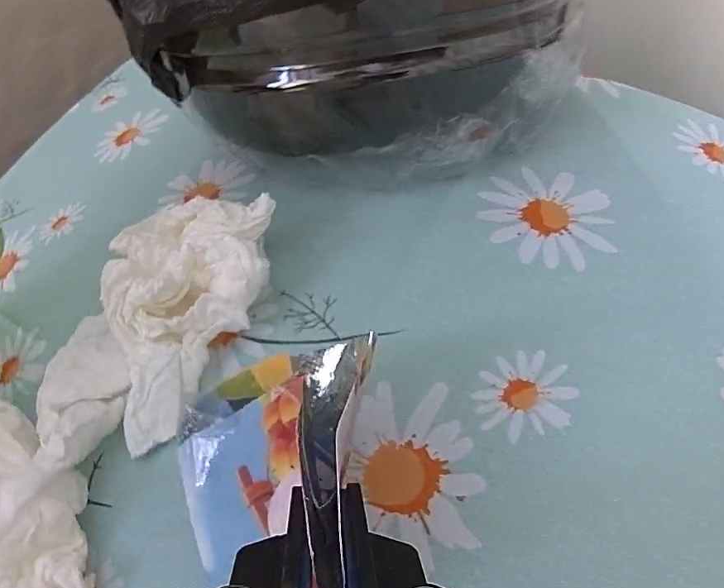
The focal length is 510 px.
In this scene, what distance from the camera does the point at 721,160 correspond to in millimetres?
233

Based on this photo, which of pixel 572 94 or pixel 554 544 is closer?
pixel 554 544

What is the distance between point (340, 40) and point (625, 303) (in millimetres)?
148

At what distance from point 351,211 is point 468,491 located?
143 mm

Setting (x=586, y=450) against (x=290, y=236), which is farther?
(x=290, y=236)

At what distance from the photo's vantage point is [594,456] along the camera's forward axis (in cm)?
15.6

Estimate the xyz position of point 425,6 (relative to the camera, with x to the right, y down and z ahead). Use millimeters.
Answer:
(24, -101, 156)

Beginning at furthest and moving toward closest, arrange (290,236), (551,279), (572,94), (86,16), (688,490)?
1. (86,16)
2. (572,94)
3. (290,236)
4. (551,279)
5. (688,490)

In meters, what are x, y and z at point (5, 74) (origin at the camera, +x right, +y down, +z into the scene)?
(-0.452, -0.316, 0.507)

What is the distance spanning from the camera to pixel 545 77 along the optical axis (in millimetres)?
215

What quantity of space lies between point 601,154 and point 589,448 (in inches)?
6.38

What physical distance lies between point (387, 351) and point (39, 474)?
14.1cm

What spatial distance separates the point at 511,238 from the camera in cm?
21.9

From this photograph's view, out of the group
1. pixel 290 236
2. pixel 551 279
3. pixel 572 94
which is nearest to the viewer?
pixel 551 279

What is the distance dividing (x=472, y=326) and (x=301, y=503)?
0.112m

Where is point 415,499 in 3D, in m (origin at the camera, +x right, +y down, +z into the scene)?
(0.019, 0.067, 0.159)

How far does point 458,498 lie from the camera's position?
0.157m

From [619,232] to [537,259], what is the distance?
0.045 m

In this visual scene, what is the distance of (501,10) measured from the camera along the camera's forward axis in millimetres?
166

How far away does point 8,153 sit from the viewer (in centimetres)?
55.4

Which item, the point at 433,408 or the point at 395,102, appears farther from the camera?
the point at 395,102

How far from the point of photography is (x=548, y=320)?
191 millimetres

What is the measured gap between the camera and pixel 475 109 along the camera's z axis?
0.222 meters
